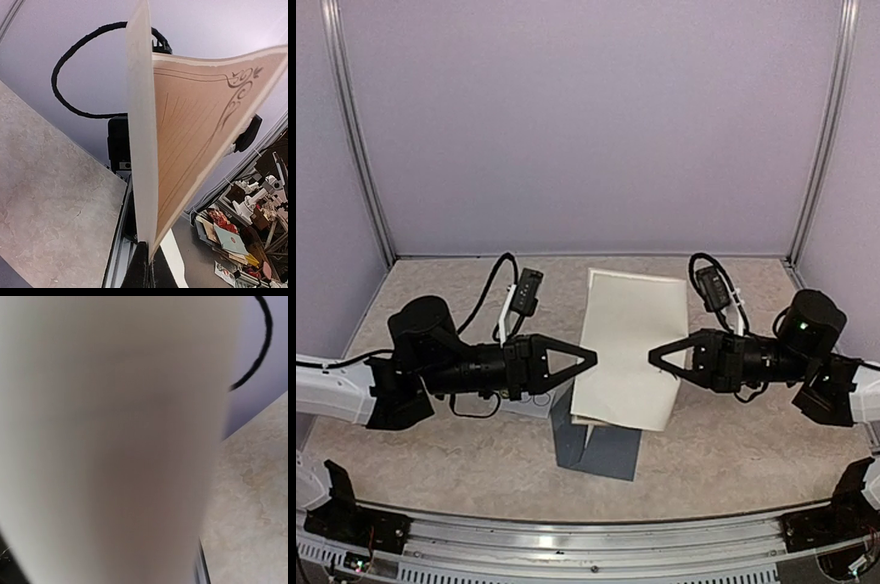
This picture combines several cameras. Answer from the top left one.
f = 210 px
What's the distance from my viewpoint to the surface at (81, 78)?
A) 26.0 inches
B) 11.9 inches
A) 26.0 inches
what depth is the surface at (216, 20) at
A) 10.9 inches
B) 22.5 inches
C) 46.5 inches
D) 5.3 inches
B) 22.5 inches
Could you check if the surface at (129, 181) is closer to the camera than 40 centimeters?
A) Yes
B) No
B) No
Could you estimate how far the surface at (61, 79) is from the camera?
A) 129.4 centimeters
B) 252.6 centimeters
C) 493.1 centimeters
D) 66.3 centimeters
D) 66.3 centimeters
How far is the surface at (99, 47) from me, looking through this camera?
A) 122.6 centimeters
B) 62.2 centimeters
B) 62.2 centimeters
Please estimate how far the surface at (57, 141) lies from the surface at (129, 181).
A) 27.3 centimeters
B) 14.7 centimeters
A) 27.3 centimeters
